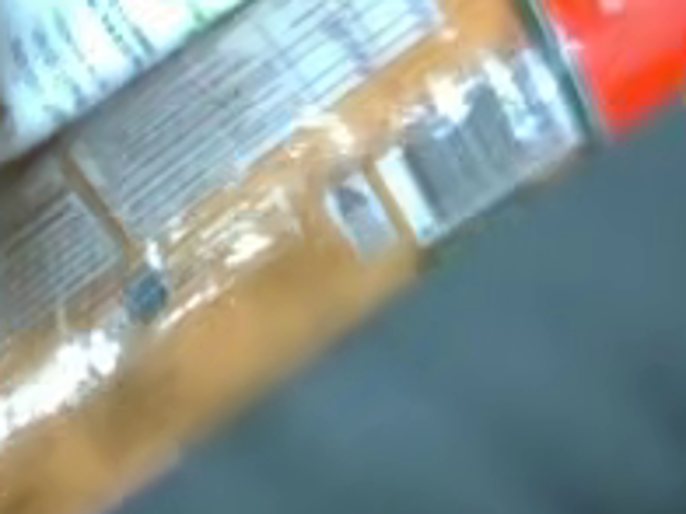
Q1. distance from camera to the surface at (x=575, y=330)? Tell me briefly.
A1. The camera is separated from the surface at (x=575, y=330) by 11.6in.

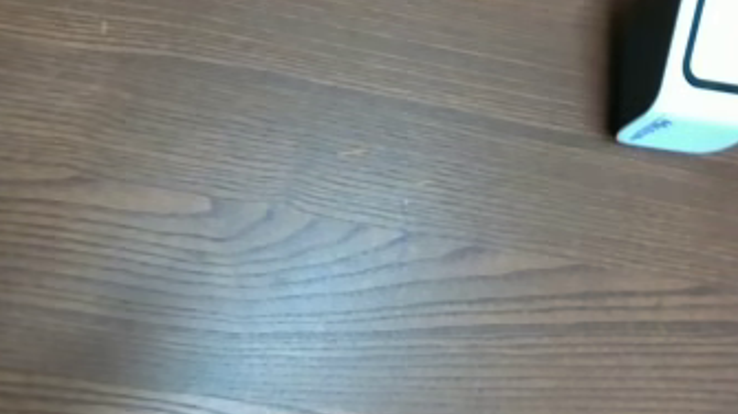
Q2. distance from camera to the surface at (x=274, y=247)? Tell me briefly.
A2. The camera is separated from the surface at (x=274, y=247) by 18.1in.

